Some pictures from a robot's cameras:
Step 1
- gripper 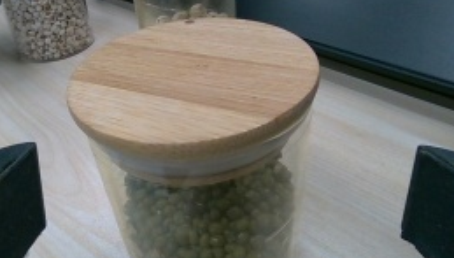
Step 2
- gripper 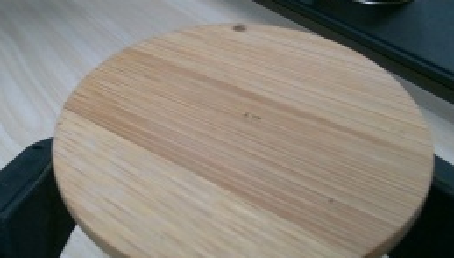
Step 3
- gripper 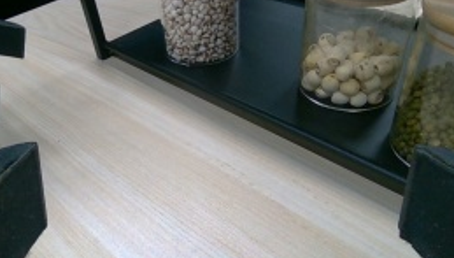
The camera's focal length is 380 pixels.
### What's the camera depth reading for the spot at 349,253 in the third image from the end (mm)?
about 188 mm

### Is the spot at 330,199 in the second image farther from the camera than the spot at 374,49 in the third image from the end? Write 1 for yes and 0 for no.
0

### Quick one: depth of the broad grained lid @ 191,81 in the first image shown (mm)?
about 129 mm

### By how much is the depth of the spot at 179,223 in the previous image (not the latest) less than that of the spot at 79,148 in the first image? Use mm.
196 mm

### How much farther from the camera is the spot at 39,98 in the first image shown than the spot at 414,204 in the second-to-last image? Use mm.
241 mm

